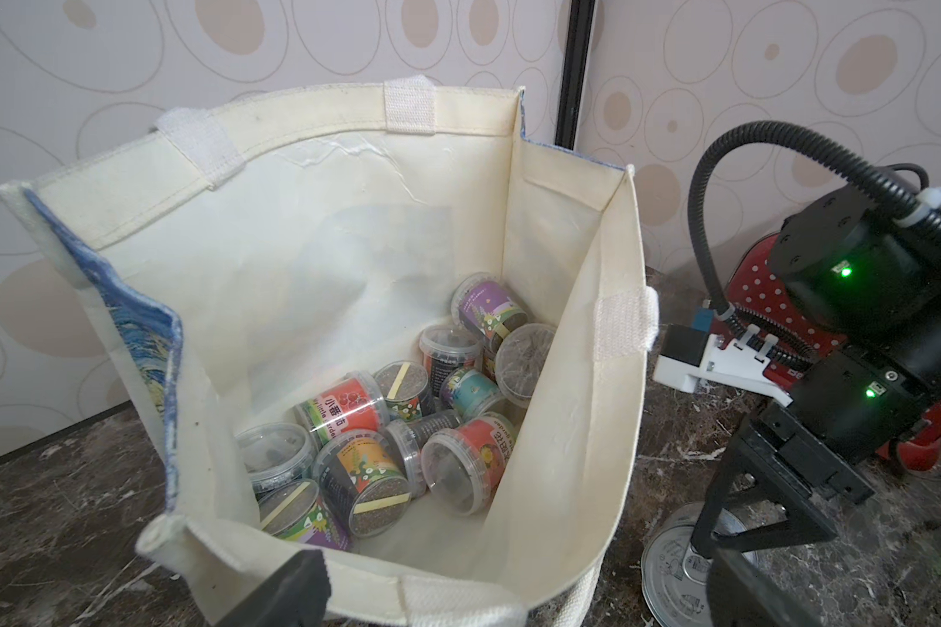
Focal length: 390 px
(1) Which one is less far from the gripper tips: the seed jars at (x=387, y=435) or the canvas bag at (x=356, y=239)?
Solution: the seed jars
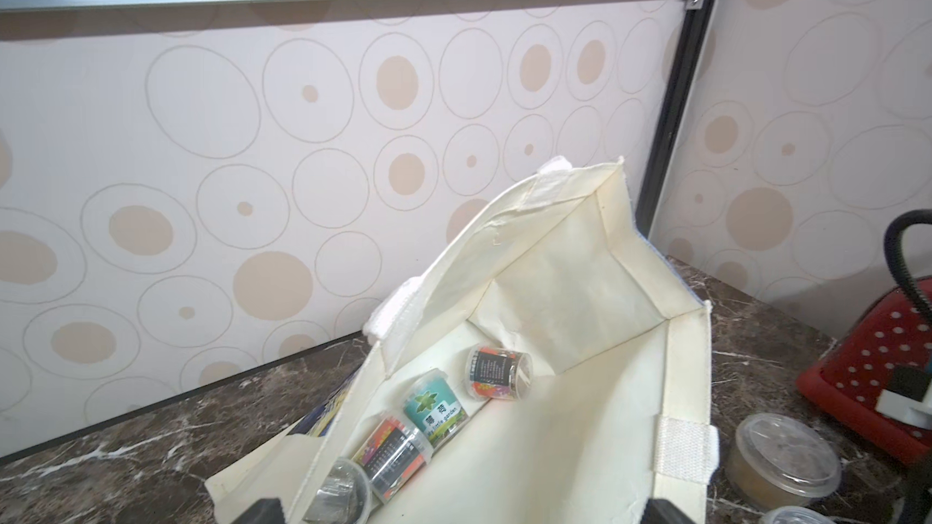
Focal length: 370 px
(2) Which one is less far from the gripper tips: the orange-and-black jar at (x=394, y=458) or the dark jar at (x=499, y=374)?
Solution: the orange-and-black jar
